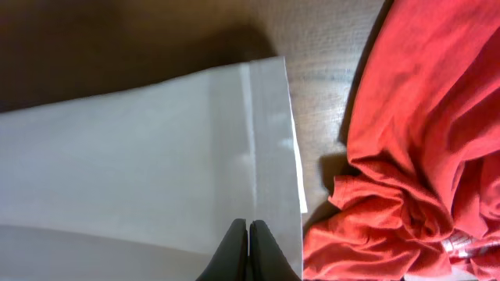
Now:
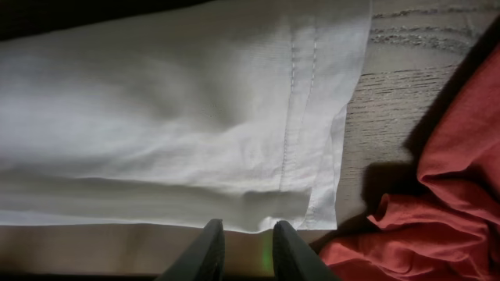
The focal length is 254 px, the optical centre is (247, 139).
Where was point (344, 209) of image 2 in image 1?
[313, 197]
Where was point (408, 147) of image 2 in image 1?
[341, 141]
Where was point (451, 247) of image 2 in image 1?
[387, 213]
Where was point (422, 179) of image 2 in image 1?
[351, 161]
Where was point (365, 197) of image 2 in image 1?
[325, 184]
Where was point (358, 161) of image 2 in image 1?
[312, 155]
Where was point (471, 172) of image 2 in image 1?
[382, 154]
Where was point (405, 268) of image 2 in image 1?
[364, 239]
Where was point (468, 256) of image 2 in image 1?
[401, 220]
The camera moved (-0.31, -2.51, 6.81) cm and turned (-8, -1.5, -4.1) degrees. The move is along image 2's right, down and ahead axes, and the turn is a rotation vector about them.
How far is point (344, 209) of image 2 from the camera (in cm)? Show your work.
Same point in image 1: (313, 197)
Lens distortion: small
Without the rotation = (313, 197) rotated by (8, 1.5, 4.1) degrees = (316, 166)
Shift in y = 166 - 209 = -43 px
Pixels from centre = 166 - 139 = 27 px
Depth = (focal length * move down - pixels from centre * move ahead) / shift = (254 * (-2.51) - 27 * 6.81) / (-43) = (-637.54 - 183.87) / (-43) = -821.41 / (-43) = 19.1 cm
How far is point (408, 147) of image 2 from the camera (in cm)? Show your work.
Same point in image 1: (341, 141)
Lens distortion: small
Without the rotation = (341, 141) rotated by (8, 1.5, 4.1) degrees = (350, 112)
Shift in x = 350 - 408 = -58 px
Pixels from centre = 350 - 247 = 103 px
Depth = (focal length * move right - pixels from centre * move ahead) / shift = (254 * (-0.31) - 103 * 6.81) / (-58) = (-78.74 - 701.43) / (-58) = -780.17 / (-58) = 13.5 cm
